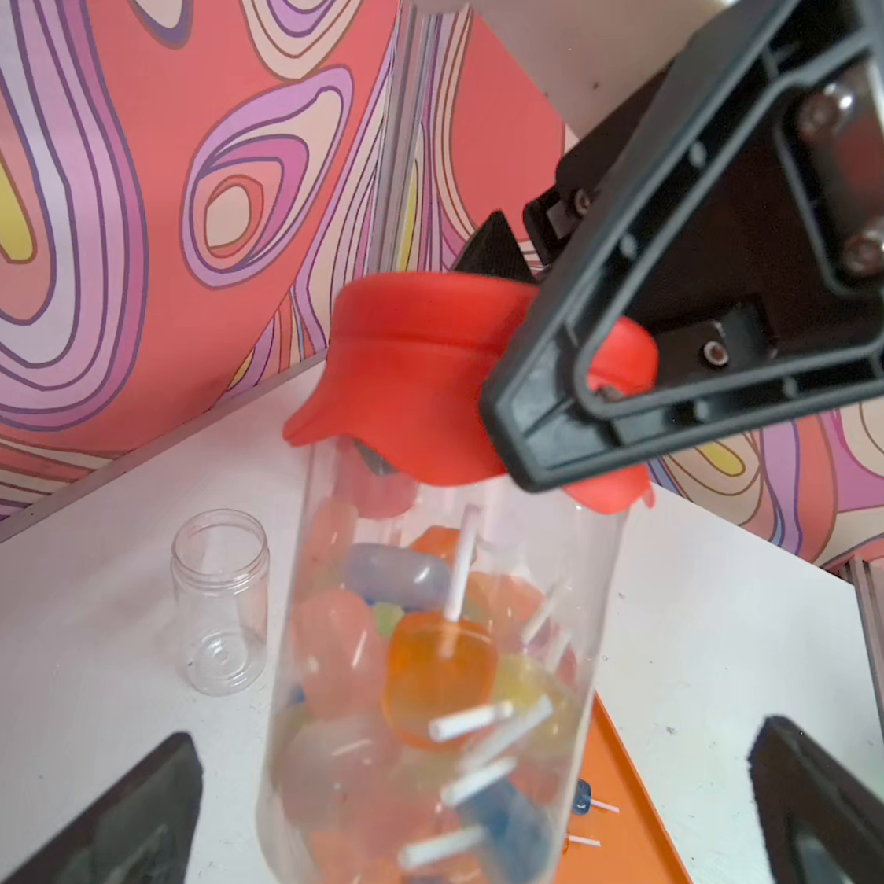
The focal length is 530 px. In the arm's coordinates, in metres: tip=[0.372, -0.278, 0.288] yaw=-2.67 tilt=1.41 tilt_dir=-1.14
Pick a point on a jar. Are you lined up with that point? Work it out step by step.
Jar: at (449, 584)
Where the gripper would land, going straight down: (455, 762)
Offset right in the picture ~ -0.008 m
Offset up in the picture ~ 0.013 m
Picture right, in the arm's axes = (cos(yaw), sin(yaw)) = (cos(-2.67), sin(-2.67)) = (-0.891, -0.454)
Picture up, in the arm's axes = (-sin(yaw), cos(yaw)) = (0.454, -0.891)
Move = offset right * picture right + offset up * picture up = -0.008 * (-0.891, -0.454) + 0.013 * (0.454, -0.891) = (0.013, -0.008) m
Target = tip + move = (0.372, -0.278) + (0.013, -0.008) = (0.385, -0.286) m
Length of the move = sqrt(0.013**2 + (-0.008)**2) = 0.015 m
Lined up (within 0.02 m)? 0.015 < 0.02, so yes
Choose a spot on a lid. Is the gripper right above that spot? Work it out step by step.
Lid: at (423, 329)
Where the gripper would land, going straight down: (455, 762)
Offset right in the picture ~ -0.020 m
Offset up in the picture ~ 0.031 m
Picture right, in the arm's axes = (cos(yaw), sin(yaw)) = (cos(-2.67), sin(-2.67)) = (-0.891, -0.454)
Picture up, in the arm's axes = (-sin(yaw), cos(yaw)) = (0.454, -0.891)
Move = offset right * picture right + offset up * picture up = -0.020 * (-0.891, -0.454) + 0.031 * (0.454, -0.891) = (0.032, -0.019) m
Target = tip + move = (0.372, -0.278) + (0.032, -0.019) = (0.404, -0.297) m
Length of the move = sqrt(0.032**2 + (-0.019)**2) = 0.037 m
Lined up (within 0.02 m)? 0.037 >= 0.02, so no
